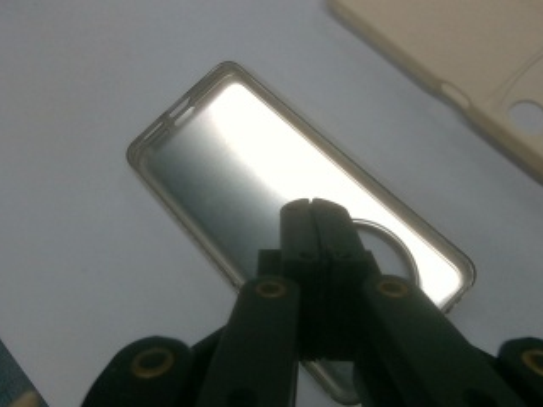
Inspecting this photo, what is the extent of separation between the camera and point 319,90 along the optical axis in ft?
0.649

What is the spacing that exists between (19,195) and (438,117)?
0.762ft

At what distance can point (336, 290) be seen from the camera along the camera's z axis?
0.247ft

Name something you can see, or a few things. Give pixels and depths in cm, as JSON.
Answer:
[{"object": "beige phone case", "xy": [503, 70], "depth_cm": 17.8}, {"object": "grey translucent phone case", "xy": [258, 161], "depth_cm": 19.2}]

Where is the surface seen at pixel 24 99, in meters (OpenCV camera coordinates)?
(-0.153, -0.065, 0.230)

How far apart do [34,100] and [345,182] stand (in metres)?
0.196

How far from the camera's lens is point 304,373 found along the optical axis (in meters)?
0.158

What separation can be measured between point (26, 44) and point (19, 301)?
164mm

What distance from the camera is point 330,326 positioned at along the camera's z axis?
7.6 centimetres

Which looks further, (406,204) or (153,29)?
(153,29)

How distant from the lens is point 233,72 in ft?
0.690

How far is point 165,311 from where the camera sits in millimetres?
179

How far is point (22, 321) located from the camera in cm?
18.9

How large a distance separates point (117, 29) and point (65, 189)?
4.17 inches

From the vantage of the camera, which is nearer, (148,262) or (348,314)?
(348,314)

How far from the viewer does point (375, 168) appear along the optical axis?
0.588 feet

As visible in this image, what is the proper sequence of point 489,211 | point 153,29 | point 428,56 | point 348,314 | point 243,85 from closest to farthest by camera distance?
point 348,314 < point 489,211 < point 428,56 < point 243,85 < point 153,29

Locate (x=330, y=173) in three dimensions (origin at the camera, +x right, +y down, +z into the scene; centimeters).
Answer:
(2.9, -1.5, 18.3)
